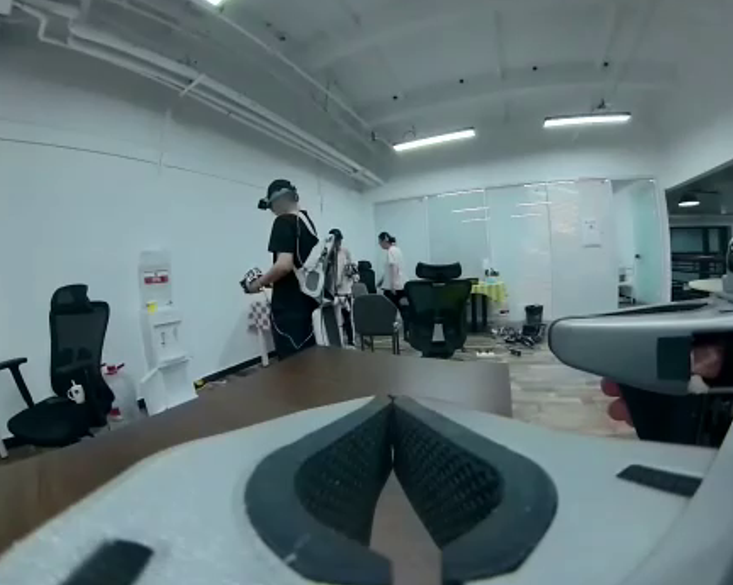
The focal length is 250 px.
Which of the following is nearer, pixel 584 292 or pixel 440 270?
pixel 440 270

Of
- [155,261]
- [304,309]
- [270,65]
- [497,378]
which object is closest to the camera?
[497,378]

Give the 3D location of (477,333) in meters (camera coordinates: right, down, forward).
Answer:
(1.632, 0.624, 3.577)

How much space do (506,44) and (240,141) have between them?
348.0 centimetres

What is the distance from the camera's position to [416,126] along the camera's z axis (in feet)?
12.937

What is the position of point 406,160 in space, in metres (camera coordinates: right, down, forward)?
(0.744, -2.556, 4.517)

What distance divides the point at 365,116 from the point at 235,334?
3.776m

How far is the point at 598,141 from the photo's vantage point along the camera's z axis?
2.905 m

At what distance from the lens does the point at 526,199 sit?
3634mm

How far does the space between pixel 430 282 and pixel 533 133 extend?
12.836 ft

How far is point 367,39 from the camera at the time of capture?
2.081 meters

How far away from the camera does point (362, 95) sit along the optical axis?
3.306m

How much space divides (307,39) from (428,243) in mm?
3598

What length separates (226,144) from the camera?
2.420 meters

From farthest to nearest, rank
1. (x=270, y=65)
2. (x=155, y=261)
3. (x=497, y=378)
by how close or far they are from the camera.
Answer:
(x=270, y=65) → (x=155, y=261) → (x=497, y=378)

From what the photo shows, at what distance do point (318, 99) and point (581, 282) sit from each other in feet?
16.031

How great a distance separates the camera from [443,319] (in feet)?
6.522

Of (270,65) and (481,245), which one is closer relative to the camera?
(270,65)

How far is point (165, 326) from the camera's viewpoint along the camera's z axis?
5.924ft

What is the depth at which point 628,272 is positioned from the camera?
323.9 centimetres

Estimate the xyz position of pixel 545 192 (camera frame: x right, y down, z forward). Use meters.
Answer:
(2.961, -1.639, 3.474)

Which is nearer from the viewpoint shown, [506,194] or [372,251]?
[506,194]

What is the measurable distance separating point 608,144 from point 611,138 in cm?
16.3
